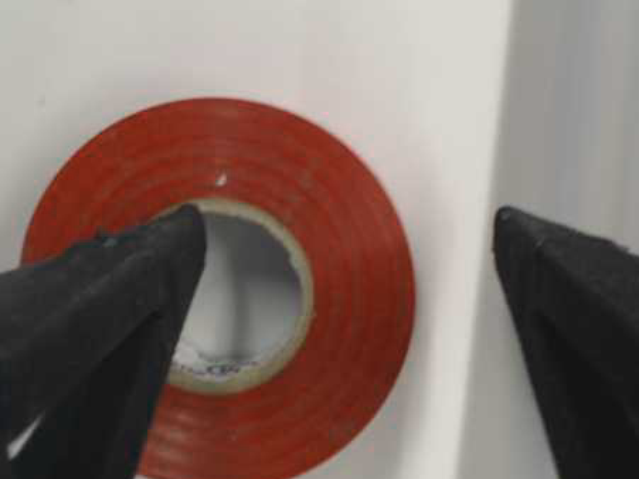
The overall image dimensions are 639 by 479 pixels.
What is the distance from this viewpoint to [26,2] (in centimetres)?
19.5

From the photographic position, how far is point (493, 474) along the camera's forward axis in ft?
0.618

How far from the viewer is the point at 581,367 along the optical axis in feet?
0.446

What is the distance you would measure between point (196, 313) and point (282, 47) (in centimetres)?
6.1

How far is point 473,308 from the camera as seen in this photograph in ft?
0.635

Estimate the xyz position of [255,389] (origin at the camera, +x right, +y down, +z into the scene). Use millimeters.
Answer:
(-12, 28, 172)

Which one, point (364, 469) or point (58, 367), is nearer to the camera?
point (58, 367)

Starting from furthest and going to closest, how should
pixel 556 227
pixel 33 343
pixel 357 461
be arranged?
pixel 357 461, pixel 556 227, pixel 33 343

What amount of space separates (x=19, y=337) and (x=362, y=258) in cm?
8.0

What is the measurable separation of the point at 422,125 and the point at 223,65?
4.5cm

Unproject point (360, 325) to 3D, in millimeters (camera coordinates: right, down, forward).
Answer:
(8, 16, 170)

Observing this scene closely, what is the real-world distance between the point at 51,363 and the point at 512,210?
0.278ft

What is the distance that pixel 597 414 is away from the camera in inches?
5.14

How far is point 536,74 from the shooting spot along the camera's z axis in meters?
0.186

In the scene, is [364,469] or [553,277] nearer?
[553,277]

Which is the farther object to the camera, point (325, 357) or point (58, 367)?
point (325, 357)

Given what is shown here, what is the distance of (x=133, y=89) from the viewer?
19.5cm

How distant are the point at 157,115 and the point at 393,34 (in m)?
0.055

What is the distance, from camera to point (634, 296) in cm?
11.0

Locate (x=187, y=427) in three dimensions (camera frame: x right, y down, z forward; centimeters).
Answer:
(-2.5, 3.5, 17.2)

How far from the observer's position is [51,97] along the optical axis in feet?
0.644

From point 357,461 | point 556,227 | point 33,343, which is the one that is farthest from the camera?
point 357,461

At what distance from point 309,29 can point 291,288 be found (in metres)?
0.056
